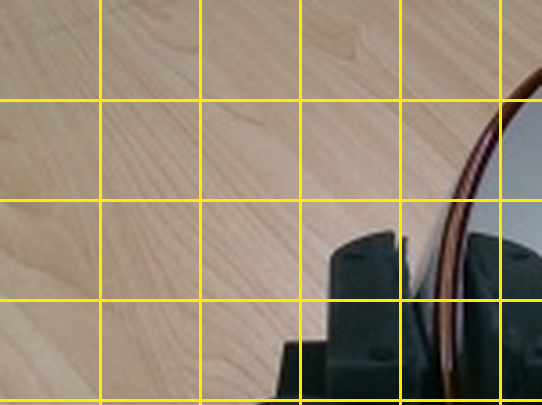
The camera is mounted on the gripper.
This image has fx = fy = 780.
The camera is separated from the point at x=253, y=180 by 335 mm.
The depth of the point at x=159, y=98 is 374 mm.
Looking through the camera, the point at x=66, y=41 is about 408 mm away.
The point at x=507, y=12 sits 415 mm from the camera.
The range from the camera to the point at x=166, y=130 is 359 mm.
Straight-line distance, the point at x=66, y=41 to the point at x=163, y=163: 105 mm.
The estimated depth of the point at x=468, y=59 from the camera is 388 mm.
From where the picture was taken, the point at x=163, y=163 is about 345 mm away.
